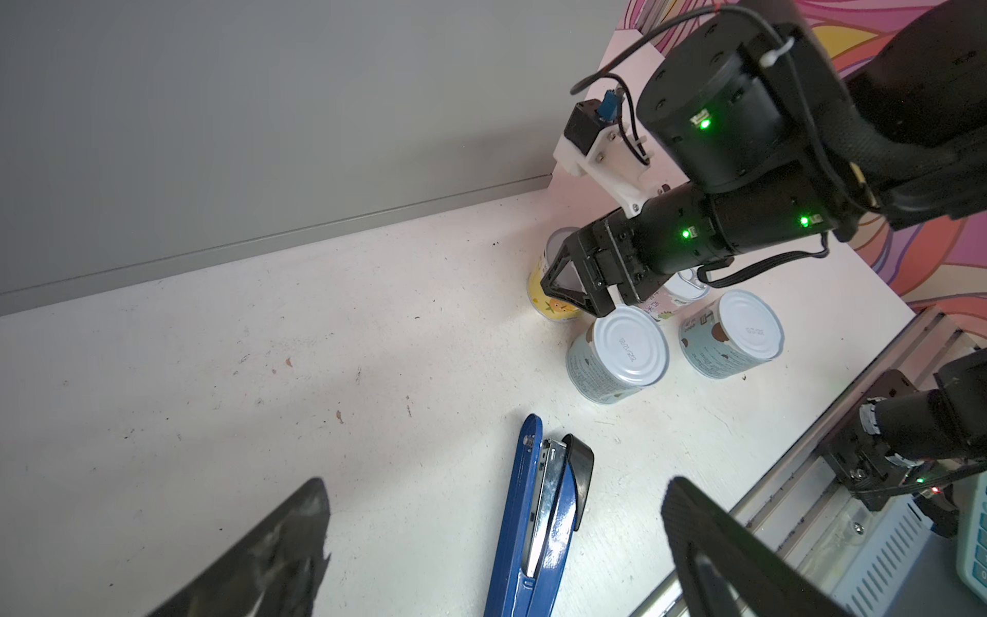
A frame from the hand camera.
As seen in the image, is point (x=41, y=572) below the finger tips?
yes
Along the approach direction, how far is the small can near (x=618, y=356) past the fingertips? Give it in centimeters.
19 centimeters
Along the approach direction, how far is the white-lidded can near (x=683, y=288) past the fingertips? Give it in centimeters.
26 centimeters
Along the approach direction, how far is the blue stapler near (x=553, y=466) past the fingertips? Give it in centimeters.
14 centimeters
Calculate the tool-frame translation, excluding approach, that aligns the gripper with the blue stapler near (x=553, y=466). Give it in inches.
right by 2 inches, down by 6 inches
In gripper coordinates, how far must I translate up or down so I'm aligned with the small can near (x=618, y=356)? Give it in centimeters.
down by 9 centimeters
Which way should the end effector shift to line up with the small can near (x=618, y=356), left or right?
right
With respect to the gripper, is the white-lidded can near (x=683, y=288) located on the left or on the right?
right
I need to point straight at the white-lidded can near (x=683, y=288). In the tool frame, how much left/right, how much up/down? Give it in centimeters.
right by 20 centimeters, down by 6 centimeters
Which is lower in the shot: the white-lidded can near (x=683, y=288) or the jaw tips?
the jaw tips
